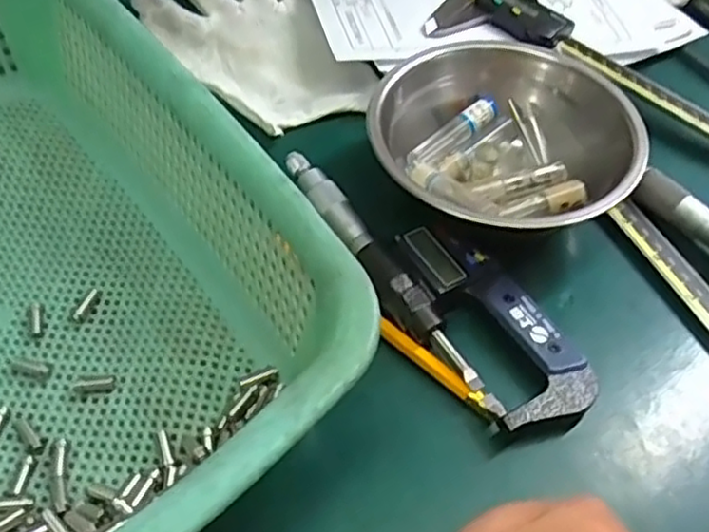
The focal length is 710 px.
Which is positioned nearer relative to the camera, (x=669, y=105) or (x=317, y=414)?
(x=317, y=414)

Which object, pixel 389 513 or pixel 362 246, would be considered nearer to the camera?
pixel 389 513

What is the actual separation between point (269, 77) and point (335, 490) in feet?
0.813

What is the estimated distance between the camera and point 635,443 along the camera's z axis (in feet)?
0.957

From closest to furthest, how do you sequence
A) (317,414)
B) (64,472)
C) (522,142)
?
(317,414), (64,472), (522,142)

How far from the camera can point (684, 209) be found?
350mm

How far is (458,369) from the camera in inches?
11.83

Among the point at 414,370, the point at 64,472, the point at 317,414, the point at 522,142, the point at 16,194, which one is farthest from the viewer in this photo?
the point at 522,142

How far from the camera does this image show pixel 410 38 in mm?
415

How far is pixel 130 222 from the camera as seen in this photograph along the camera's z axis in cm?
34.4

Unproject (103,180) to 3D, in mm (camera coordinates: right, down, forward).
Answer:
(-125, -43, 354)

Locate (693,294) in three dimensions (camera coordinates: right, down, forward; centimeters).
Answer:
(15.7, 1.3, 33.0)

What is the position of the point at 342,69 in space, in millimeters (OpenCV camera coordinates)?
(-7, -116, 419)

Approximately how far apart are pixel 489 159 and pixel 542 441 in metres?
0.147

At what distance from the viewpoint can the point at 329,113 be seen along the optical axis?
396 mm

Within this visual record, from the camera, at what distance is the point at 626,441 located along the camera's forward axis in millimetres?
292

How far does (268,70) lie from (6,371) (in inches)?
8.79

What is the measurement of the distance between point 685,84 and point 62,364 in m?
0.387

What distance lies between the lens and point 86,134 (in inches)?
14.33

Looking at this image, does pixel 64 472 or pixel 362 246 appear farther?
pixel 362 246

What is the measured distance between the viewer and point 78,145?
1.187 ft

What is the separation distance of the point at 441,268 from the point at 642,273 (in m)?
0.102

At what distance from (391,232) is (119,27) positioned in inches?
5.98
